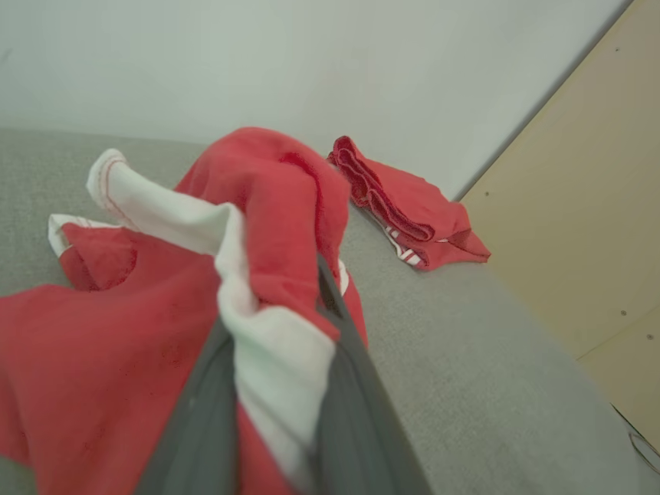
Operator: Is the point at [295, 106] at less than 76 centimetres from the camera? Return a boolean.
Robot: True
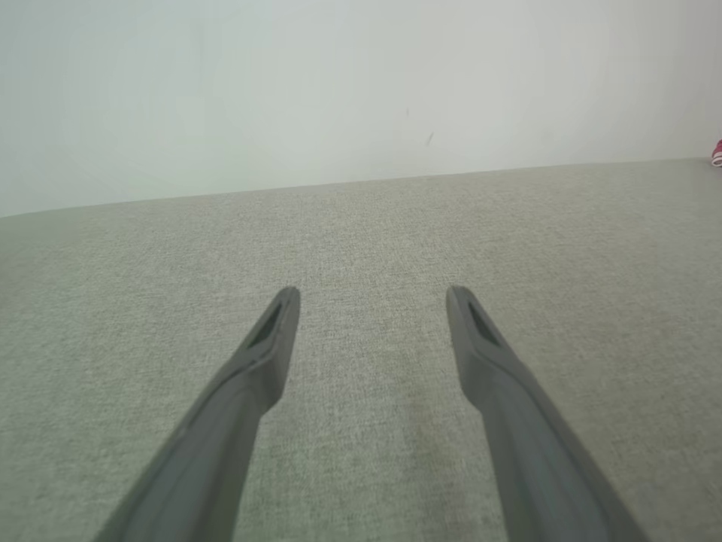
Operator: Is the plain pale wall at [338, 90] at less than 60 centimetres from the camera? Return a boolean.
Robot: True
